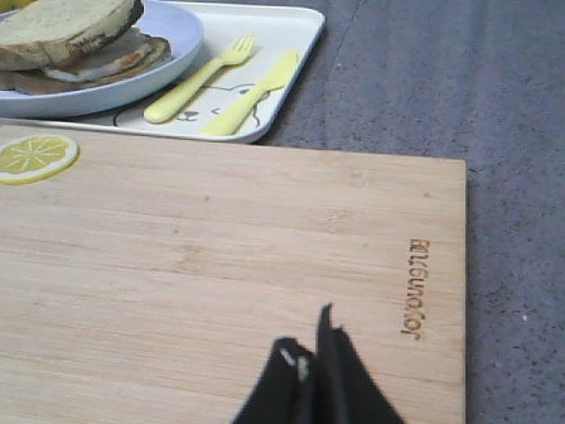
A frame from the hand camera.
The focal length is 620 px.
- How far is the bread seen at (34, 27) from where the picture was taken (inches)? No need to be exact. Leave out the unit.
= 20
- Checking: how far is the wooden cutting board seen at (179, 290) from my camera right now (inches)? No need to be exact. Leave out the unit.
= 12
- Estimate the depth separation of pixel (186, 101) relative to pixel (256, 181). (Unit: inches) No need to be exact. Leave out the unit.
= 5
- What depth would a depth sensor at the camera report for the yellow fork seen at (197, 78) (inches)? No need to be exact. Leave out the unit.
= 20
- the depth at pixel (295, 403) (inches)? No need to be exact. Leave out the unit.
= 3
- For my depth test, please say which of pixel (276, 225) and pixel (353, 147) is the farther object.
= pixel (353, 147)
- Is pixel (541, 221) nearer to the camera than pixel (409, 94), or the other way round?
= pixel (541, 221)
